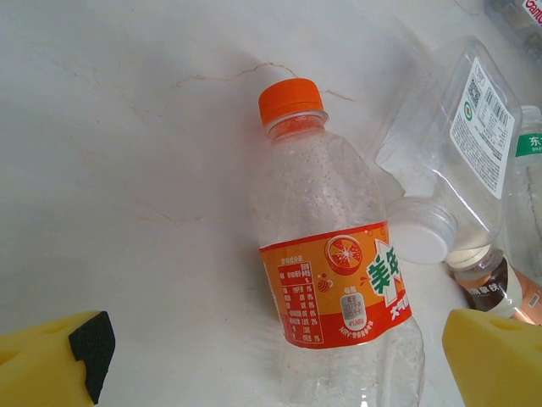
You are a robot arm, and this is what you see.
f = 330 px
Input: Compared with the green lime label seen at (x=529, y=143), which side edge of the frame is the orange-capped plastic bottle seen at (x=352, y=354) closer to, left or right?
Output: Left.
Input: To widen the gap between the orange-capped plastic bottle seen at (x=352, y=354) and the white label seen at (x=483, y=126) by moving only the white label seen at (x=483, y=126), should it be shoved right or left in the image?
Output: Right.
Input: Pushing a blind up over this picture from the bottom, which disappears first: the white label seen at (x=483, y=126) or the orange-capped plastic bottle seen at (x=352, y=354)?
Output: The orange-capped plastic bottle.
Input: If this photo were flipped upside down, would the green lime label seen at (x=529, y=143) appear above the orange-capped plastic bottle seen at (x=352, y=354)?
Output: No.
Input: If this photo were rotated 90 degrees clockwise, would the white label seen at (x=483, y=126) end up nearer the bottom or top?
Output: Bottom.
